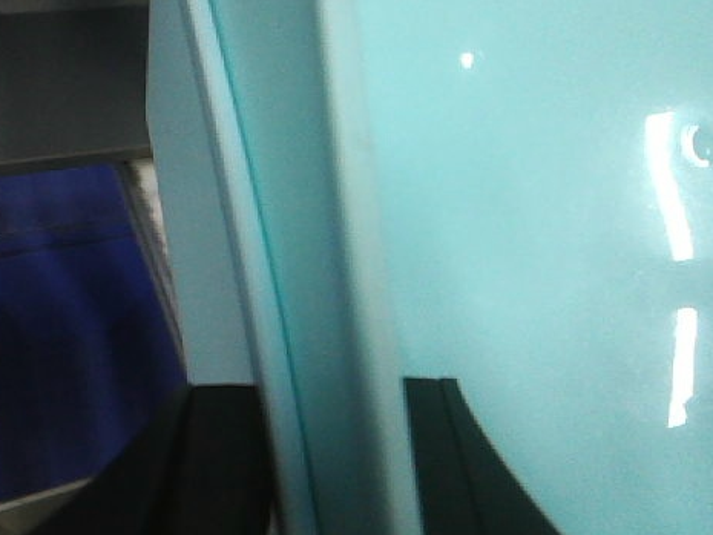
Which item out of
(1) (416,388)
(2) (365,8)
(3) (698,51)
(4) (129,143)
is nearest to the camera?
(1) (416,388)

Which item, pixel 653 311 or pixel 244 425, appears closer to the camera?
pixel 244 425

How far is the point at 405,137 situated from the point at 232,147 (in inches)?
3.16

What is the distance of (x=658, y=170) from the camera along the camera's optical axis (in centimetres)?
22.5

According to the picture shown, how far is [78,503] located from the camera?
81 mm

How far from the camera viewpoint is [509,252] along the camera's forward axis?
0.650 feet

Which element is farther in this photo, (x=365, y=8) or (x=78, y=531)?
(x=365, y=8)

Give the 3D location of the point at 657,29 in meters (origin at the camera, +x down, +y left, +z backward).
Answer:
(-0.073, -0.091, -0.234)

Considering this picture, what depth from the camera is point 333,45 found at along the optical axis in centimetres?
9.0

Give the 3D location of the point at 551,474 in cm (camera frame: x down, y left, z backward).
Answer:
(5.3, -5.0, -20.5)

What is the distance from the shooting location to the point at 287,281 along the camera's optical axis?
4.13 inches

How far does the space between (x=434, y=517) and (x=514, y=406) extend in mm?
121

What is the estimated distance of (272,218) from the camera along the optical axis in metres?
0.110

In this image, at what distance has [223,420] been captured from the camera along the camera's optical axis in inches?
3.96

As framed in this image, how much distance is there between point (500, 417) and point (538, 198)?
58mm

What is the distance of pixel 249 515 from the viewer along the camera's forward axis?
86mm

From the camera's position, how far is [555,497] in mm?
206

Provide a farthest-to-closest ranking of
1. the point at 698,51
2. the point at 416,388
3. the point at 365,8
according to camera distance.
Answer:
the point at 698,51, the point at 365,8, the point at 416,388

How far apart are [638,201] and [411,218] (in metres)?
0.076

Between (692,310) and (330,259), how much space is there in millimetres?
166

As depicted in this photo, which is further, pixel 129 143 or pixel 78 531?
pixel 129 143

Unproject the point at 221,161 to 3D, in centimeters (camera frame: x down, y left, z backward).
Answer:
(-1.6, 2.1, -11.5)

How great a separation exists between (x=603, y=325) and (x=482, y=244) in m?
0.045
